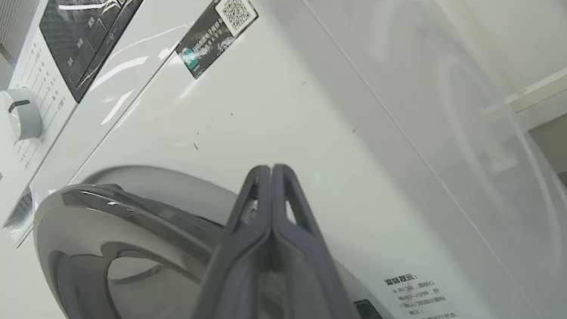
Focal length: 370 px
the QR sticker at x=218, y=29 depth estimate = 223 mm.
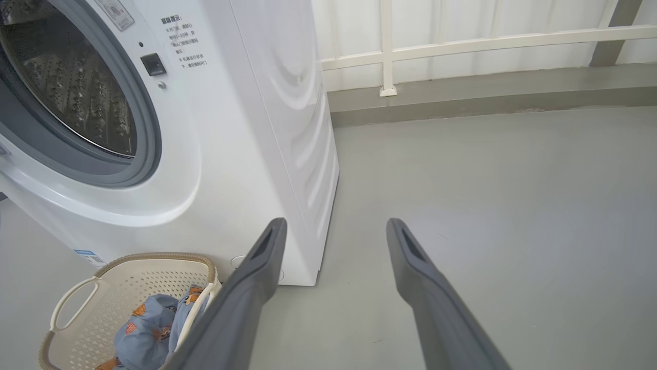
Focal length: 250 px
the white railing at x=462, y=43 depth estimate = 956 mm.
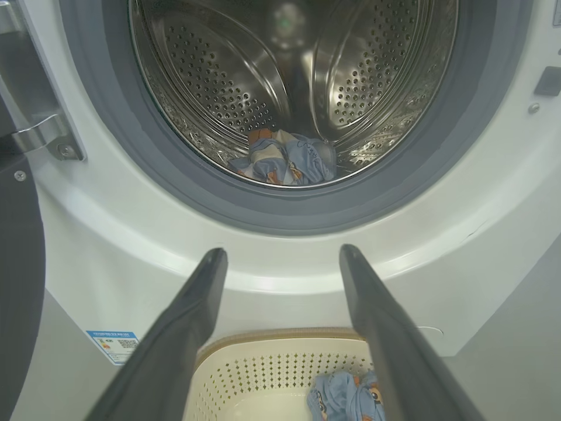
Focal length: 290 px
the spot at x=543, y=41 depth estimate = 183 mm.
